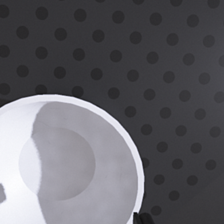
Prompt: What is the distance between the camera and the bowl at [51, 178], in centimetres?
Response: 15.1 centimetres.

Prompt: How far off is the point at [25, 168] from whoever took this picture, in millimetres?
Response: 148 millimetres.

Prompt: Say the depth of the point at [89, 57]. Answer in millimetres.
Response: 147 millimetres.

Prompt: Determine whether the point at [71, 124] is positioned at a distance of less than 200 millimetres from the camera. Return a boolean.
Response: True

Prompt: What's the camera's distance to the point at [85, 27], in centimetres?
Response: 14.4 centimetres.

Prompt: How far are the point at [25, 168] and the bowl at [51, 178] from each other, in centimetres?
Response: 1.8 centimetres.

